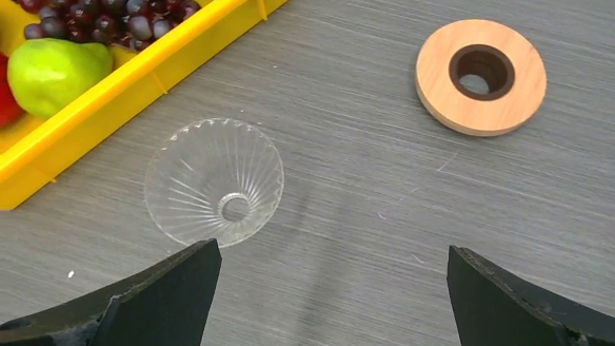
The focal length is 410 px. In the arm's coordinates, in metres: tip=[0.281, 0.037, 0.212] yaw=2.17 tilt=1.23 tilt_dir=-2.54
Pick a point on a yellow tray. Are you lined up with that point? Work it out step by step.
Yellow tray: at (38, 148)
Where the gripper would land if lowered vertically: (334, 313)
Offset right in the image ≈ -0.229 m
Offset up in the image ≈ 0.113 m
Image right, in the arm's axes = (cos(yaw), sin(yaw)) = (cos(2.17), sin(2.17)) = (-0.564, 0.826)
Image up, in the arm's axes = (-sin(yaw), cos(yaw)) = (-0.826, -0.564)
Move = offset right · image right + offset up · image up = -0.229 · (-0.564, 0.826) + 0.113 · (-0.826, -0.564) = (0.036, -0.253) m
New position = tip + move = (0.281, 0.037) + (0.036, -0.253) = (0.317, -0.216) m
Distance to move = √(0.036² + (-0.253)²) = 0.256 m
Lined up (within 0.02 m)? 0.256 ≥ 0.02, so no
